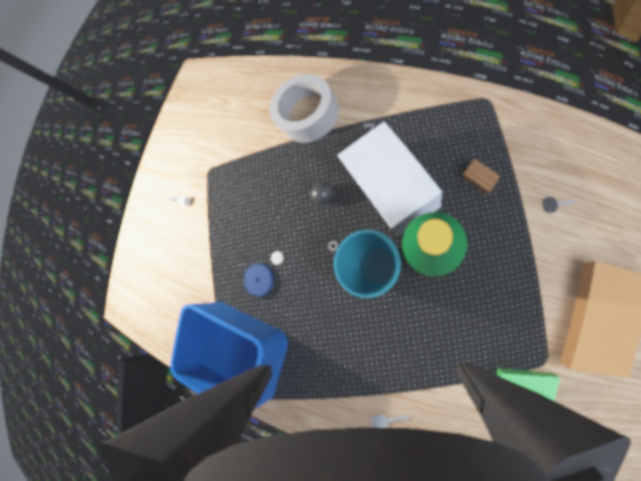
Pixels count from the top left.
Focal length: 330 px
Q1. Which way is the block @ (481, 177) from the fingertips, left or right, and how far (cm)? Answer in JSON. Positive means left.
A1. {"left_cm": -17}

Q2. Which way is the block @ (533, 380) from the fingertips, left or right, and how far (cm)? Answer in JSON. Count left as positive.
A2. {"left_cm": -23}

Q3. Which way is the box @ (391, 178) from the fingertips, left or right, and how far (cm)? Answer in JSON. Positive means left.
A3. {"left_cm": -4}

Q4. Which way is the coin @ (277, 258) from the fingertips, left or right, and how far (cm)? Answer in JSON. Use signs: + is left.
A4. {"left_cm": 14}

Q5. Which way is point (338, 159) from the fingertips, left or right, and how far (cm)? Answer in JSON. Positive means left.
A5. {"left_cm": 4}

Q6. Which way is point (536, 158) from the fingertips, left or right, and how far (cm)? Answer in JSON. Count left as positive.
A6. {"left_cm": -26}

